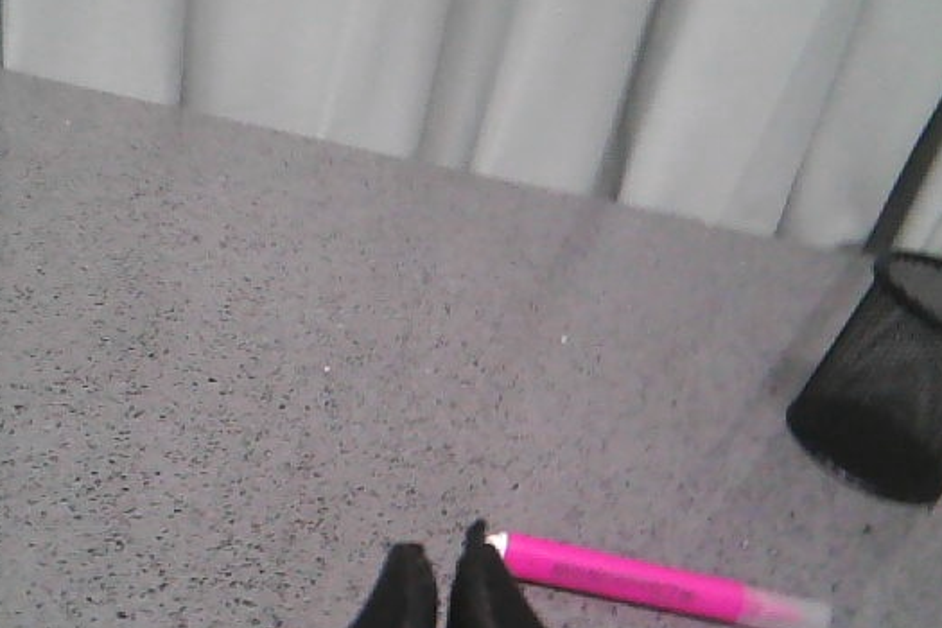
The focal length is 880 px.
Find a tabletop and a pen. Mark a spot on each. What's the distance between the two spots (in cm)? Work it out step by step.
Tabletop: pixel (160, 374), depth ~ 36.3 cm
Pen: pixel (655, 589), depth ~ 32.6 cm
Offset across the image ~ 20.9 cm
Depth offset = 36.3 - 32.6 = 3.7 cm
Total distance = sqrt(offset across the image**2 + depth offset**2) = sqrt(20.9**2 + 3.7**2) = 21.2 cm
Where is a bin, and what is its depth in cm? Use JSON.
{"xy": [917, 377], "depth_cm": 39.7}
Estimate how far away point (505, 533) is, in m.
0.33
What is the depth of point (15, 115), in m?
0.50
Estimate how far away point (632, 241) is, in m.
0.60
